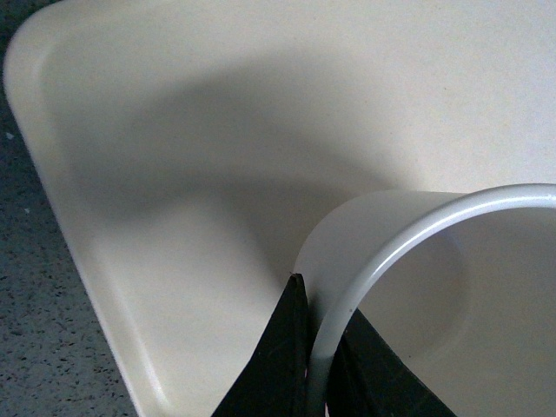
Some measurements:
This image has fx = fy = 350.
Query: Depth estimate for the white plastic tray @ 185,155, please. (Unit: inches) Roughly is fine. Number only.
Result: 6
